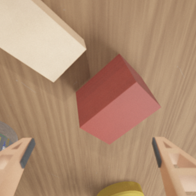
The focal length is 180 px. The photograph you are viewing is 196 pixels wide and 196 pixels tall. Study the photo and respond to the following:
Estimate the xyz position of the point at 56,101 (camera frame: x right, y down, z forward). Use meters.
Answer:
(-0.042, 0.004, 0.189)

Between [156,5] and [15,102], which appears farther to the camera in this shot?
[15,102]

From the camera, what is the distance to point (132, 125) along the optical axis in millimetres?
157

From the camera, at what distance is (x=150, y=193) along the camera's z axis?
1.239ft

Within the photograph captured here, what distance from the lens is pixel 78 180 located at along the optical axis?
29.4cm

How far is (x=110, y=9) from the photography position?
0.14 m

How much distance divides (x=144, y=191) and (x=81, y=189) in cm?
13.9

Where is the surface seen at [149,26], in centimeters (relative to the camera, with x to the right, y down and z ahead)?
(4.5, -6.3, 15.5)

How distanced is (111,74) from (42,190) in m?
0.24

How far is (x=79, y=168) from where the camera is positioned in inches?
10.70

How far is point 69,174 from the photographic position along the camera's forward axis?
0.28m

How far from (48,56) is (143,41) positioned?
0.279 feet

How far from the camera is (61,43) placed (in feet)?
0.43

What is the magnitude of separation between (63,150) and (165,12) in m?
0.20

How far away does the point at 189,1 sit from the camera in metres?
0.15
